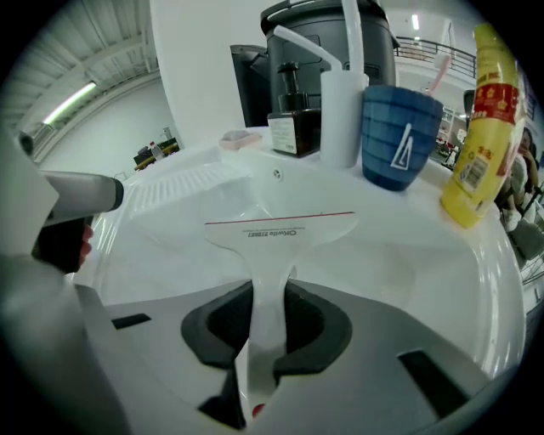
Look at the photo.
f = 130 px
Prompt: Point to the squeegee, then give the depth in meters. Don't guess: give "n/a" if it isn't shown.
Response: (x=280, y=232), 0.108 m

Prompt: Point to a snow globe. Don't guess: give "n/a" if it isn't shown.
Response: n/a

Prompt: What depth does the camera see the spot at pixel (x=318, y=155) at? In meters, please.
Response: About 0.177 m

